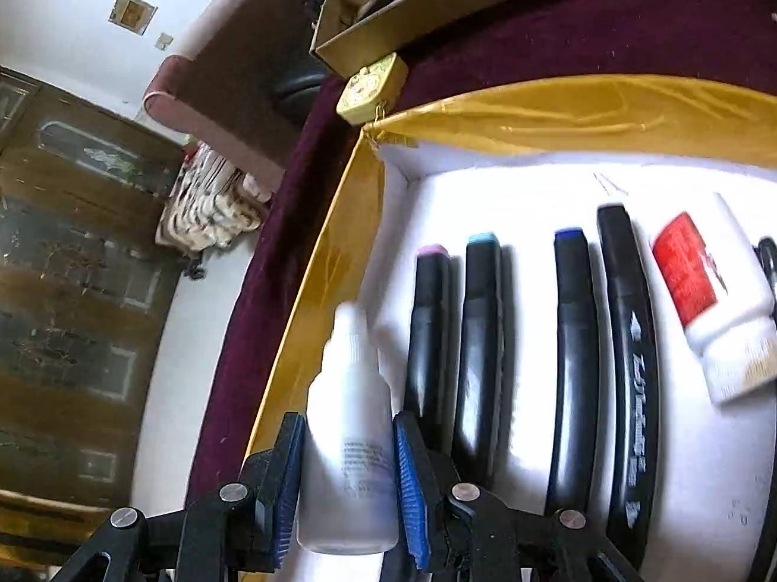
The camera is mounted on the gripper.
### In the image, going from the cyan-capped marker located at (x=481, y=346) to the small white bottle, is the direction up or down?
Down

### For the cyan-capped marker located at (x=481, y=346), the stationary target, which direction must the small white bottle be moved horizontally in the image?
Right

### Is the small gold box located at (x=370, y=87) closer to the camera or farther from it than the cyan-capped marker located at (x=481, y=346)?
Farther

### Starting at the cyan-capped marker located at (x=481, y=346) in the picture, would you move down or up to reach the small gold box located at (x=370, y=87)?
Up

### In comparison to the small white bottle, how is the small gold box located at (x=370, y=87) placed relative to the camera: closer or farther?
Farther

